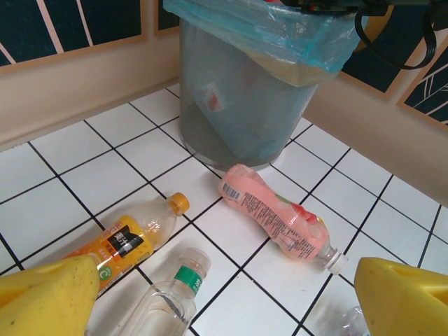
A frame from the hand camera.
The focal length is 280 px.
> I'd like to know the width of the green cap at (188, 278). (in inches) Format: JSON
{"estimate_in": 1.4}
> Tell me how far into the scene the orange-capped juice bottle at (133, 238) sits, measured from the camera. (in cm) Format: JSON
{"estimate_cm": 32.5}
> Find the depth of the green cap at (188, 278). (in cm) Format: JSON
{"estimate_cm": 31.7}
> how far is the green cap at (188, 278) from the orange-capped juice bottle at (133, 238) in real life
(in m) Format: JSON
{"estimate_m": 0.080}
